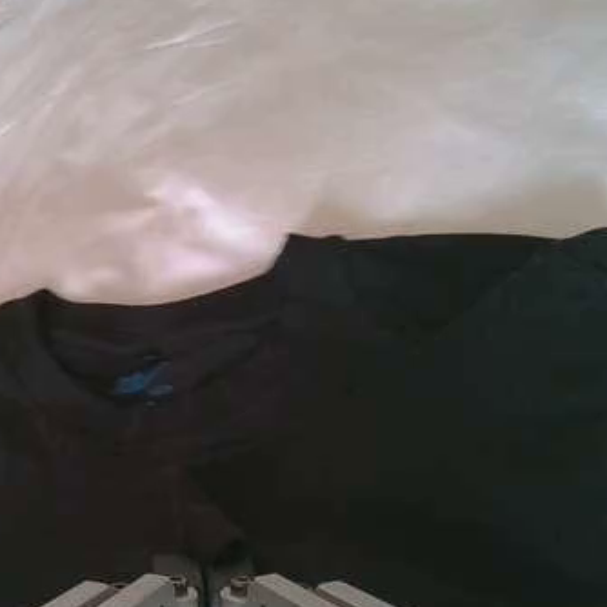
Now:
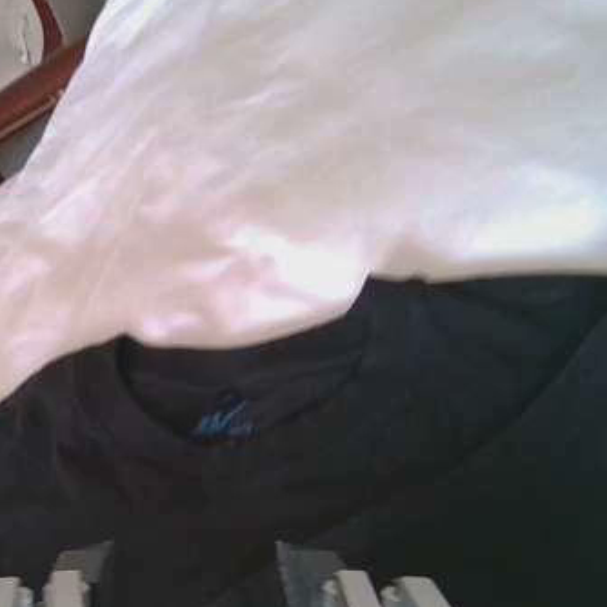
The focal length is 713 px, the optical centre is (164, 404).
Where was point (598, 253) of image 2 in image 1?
[514, 215]
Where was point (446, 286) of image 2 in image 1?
[360, 244]
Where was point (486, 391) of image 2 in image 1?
[398, 355]
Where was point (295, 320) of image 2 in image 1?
[216, 278]
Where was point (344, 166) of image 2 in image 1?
[268, 114]
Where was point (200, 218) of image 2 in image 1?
[123, 166]
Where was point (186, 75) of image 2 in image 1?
[111, 7]
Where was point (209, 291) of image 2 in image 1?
[132, 244]
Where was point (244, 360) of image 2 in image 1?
[164, 319]
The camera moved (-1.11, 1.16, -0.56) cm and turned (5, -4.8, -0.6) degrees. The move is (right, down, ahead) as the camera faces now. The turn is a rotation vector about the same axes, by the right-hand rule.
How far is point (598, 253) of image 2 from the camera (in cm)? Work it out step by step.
Same point in image 1: (514, 215)
Lens distortion: small
With the camera's turn undone = (514, 215) rotated by (-5, 4.8, 0.6) degrees = (585, 277)
Disparity in y = 277 − 253 = 24 px
Pixels from centre = 277 − 404 = -127 px
Depth = (focal length × move down − pixels from centre × move ahead) ÷ disparity = (713 × 1.16 − (-127) × (-0.56)) ÷ 24 = (827.08 − 71.12) ÷ 24 = 755.96 ÷ 24 = 31.5 cm
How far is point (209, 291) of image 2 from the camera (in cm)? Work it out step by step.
Same point in image 1: (132, 244)
Lens distortion: small
With the camera's turn undone = (132, 244) rotated by (-5, 4.8, 0.6) degrees = (193, 308)
Disparity in y = 308 − 291 = 17 px
Pixels from centre = 308 − 404 = -96 px
Depth = (focal length × move down − pixels from centre × move ahead) ÷ disparity = (713 × 1.16 − (-96) × (-0.56)) ÷ 17 = (827.08 − 53.76) ÷ 17 = 773.32 ÷ 17 = 45.5 cm
